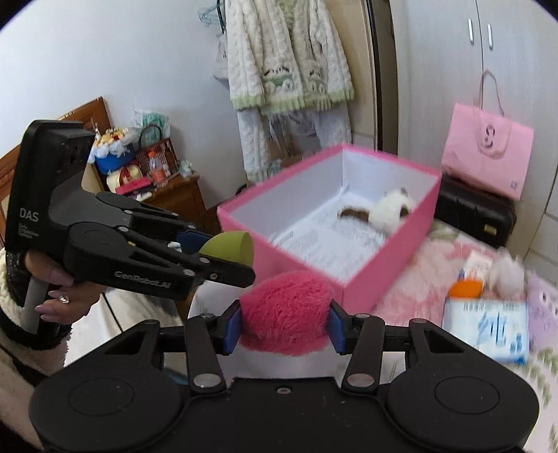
Given the fluffy magenta pompom @ (x=286, y=312) and the spot at pixel (x=278, y=98), return the one farther from the camera. Answer in a sentence.
Of the fluffy magenta pompom @ (x=286, y=312) and the spot at pixel (x=278, y=98), the one sitting further away is the spot at pixel (x=278, y=98).
Is the sponge @ (x=227, y=247) farther from the camera than the box @ (x=387, y=208), or is it the other way around? Answer in a sentence.
In terms of distance to the camera, between the sponge @ (x=227, y=247) and the box @ (x=387, y=208) the larger belongs to the box.
Who's closer to the camera, the tissue pack @ (x=488, y=328) or the spot at pixel (x=451, y=179)? Answer in a sentence.
Between the tissue pack @ (x=488, y=328) and the spot at pixel (x=451, y=179), the one more in the foreground is the tissue pack @ (x=488, y=328).
Find the distance between the spot at pixel (x=155, y=167) and the camera. I need it in cm. Answer in a sentence.
The z-distance from the camera to the spot at pixel (x=155, y=167) is 106.7 centimetres.
Now determine: the spot at pixel (x=370, y=205) or the spot at pixel (x=421, y=95), which is farther from the camera? Answer in a sentence.
In this photo, of the spot at pixel (x=370, y=205) and the spot at pixel (x=421, y=95), the more distant one is the spot at pixel (x=421, y=95).
